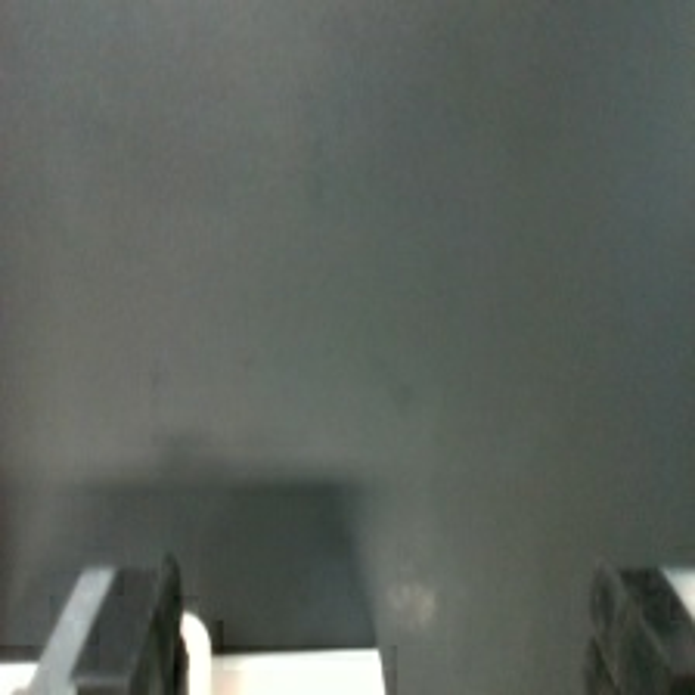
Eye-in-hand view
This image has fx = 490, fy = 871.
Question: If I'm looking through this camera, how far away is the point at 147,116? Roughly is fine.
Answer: ~12 centimeters

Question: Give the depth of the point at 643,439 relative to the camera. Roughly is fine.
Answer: ~15 centimeters

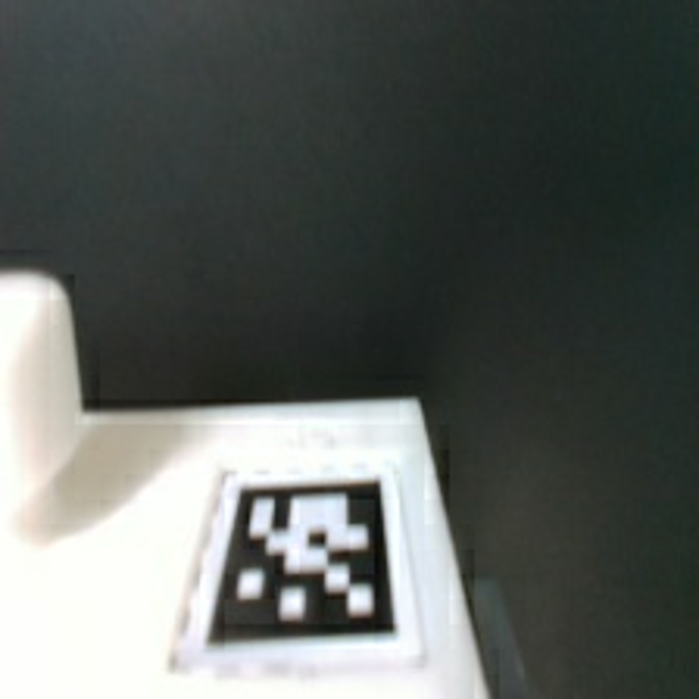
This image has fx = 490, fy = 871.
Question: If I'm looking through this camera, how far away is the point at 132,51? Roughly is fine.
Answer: ~9 centimeters

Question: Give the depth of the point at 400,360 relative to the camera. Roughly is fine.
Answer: ~10 centimeters

